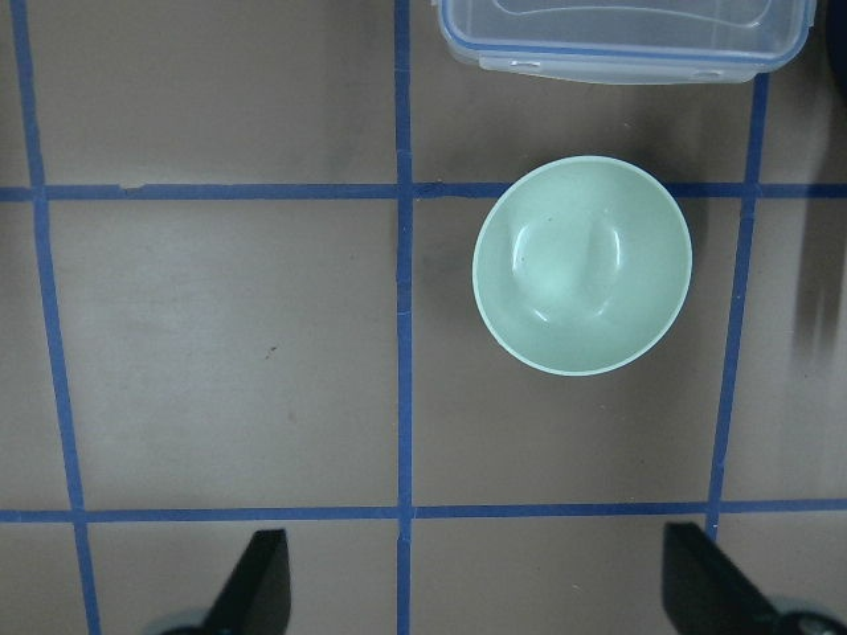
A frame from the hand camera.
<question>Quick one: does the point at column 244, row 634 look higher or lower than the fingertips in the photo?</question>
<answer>Lower</answer>
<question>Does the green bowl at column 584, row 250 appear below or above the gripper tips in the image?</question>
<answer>Above</answer>
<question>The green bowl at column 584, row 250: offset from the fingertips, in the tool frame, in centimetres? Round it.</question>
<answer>right by 10, up by 7, forward by 27</answer>
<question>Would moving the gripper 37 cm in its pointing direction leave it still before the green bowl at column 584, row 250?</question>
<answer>No</answer>
